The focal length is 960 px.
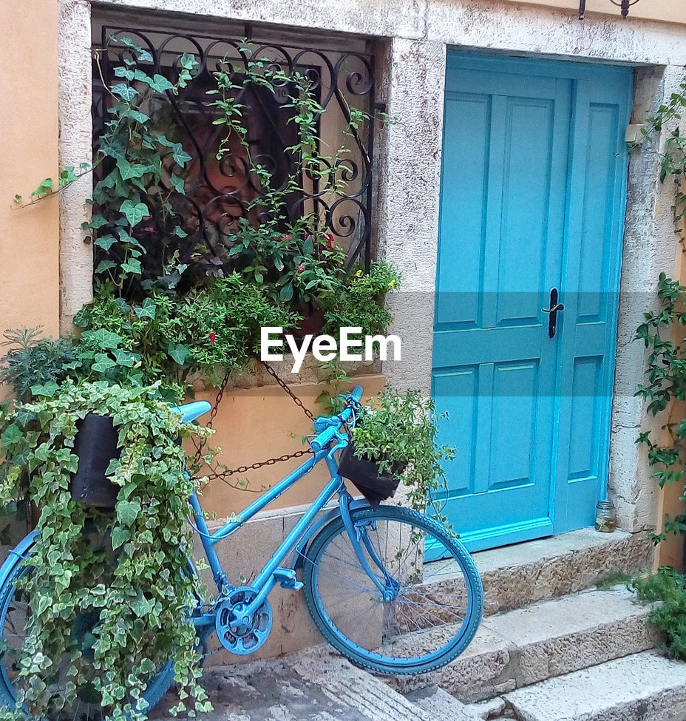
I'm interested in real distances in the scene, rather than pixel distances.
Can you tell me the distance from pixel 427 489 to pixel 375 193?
50.5 inches

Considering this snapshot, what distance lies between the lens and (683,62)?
4.78 m

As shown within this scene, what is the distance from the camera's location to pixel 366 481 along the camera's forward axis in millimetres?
3517

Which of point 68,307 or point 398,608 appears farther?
point 398,608

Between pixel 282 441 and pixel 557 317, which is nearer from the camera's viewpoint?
pixel 282 441

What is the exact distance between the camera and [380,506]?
3.70 m

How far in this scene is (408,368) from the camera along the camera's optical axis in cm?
419

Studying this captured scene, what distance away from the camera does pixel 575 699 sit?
425 centimetres

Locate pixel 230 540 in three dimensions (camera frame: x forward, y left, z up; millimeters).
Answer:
(3783, 441, -702)

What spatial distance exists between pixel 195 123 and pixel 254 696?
2.18 m

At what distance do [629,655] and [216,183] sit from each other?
299cm

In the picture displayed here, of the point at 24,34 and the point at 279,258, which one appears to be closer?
the point at 24,34

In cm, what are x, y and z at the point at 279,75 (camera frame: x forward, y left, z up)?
(374, 25, 111)

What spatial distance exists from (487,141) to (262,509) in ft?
6.68

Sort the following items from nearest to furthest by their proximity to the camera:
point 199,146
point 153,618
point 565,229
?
1. point 153,618
2. point 199,146
3. point 565,229

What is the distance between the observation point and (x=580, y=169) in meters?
4.79

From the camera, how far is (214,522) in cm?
379

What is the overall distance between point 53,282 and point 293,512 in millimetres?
1332

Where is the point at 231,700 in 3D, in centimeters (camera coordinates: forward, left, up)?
(354, 41, -124)

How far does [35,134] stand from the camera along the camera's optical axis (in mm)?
3271

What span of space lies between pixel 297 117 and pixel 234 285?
70 centimetres

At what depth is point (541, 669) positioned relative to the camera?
441cm

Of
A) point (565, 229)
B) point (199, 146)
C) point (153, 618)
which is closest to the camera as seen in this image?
point (153, 618)
